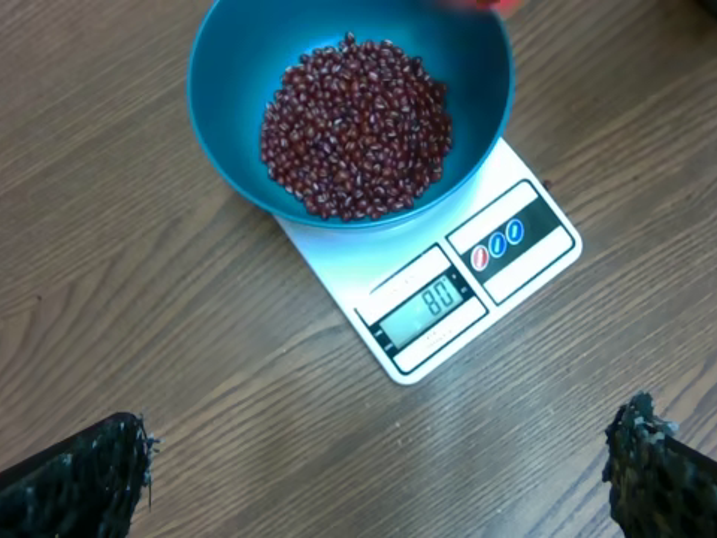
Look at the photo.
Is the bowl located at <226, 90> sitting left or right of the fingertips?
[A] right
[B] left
[B] left
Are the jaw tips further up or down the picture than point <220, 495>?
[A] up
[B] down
[A] up
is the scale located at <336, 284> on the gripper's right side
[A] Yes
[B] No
[B] No
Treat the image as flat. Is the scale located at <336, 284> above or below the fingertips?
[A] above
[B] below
[A] above
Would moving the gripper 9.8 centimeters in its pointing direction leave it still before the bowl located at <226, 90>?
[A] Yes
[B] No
[A] Yes
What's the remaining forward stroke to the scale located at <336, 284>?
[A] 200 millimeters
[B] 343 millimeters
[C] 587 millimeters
[A] 200 millimeters
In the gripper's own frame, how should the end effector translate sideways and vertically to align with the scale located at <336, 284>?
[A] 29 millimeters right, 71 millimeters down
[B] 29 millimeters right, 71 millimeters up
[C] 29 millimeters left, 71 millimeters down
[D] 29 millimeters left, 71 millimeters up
[C] 29 millimeters left, 71 millimeters down
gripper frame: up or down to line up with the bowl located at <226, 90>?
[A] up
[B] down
[A] up
